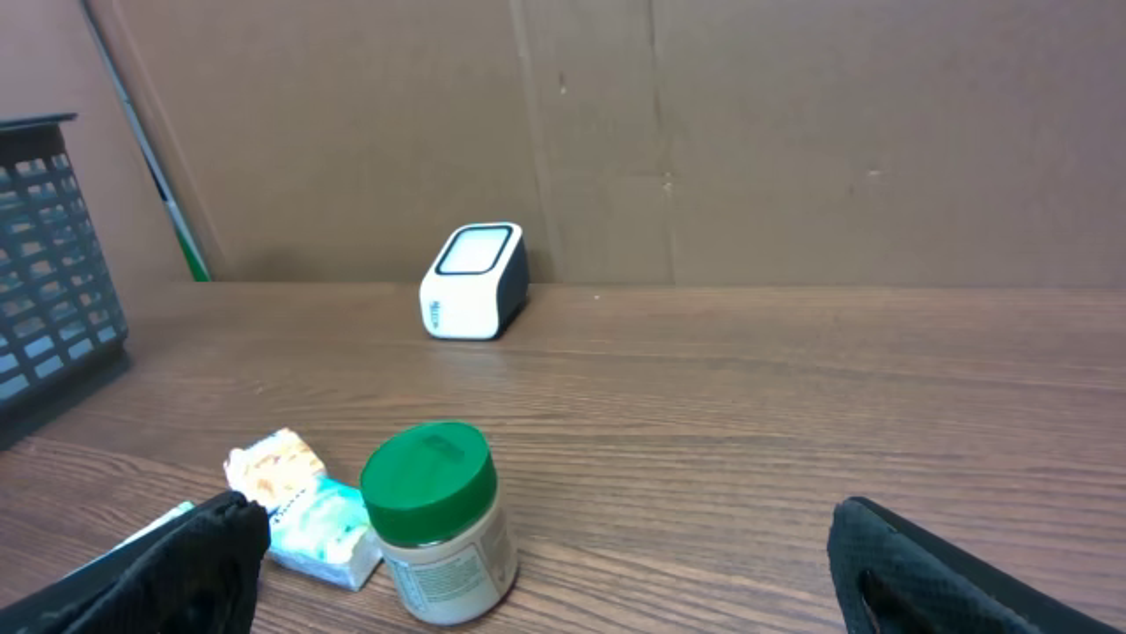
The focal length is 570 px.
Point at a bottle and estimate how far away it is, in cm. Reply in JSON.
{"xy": [428, 478], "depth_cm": 27.3}
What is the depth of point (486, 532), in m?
0.278
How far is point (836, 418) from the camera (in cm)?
39.5
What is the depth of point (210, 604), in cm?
7.7
